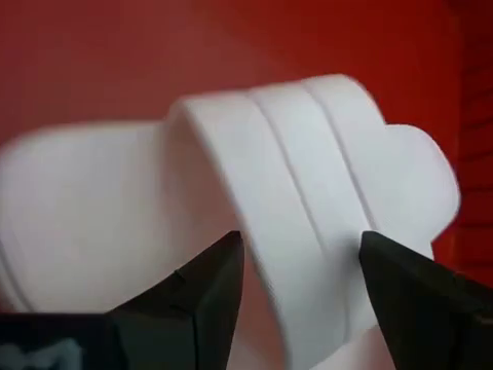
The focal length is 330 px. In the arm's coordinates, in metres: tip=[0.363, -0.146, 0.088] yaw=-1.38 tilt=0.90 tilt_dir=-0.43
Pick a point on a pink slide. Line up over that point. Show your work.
Pink slide: at (249, 207)
Spot straight below the gripper: (301, 242)
Error right in the picture ≈ -0.021 m
Error up in the picture ≈ 0.008 m
Picture right, in the arm's axes = (cos(yaw), sin(yaw)) = (cos(-1.38), sin(-1.38)) = (0.190, -0.982)
Picture up, in the arm's axes = (-sin(yaw), cos(yaw)) = (0.982, 0.190)
Move = error right × picture right + error up × picture up = -0.021 × (0.190, -0.982) + 0.008 × (0.982, 0.190) = (0.004, 0.022) m
Target = tip + move = (0.363, -0.146) + (0.004, 0.022) = (0.367, -0.124) m
Length of the move = √(0.004² + 0.022²) = 0.022 m
Lined up to begin with (within 0.02 m)? 0.022 ≥ 0.02, so no
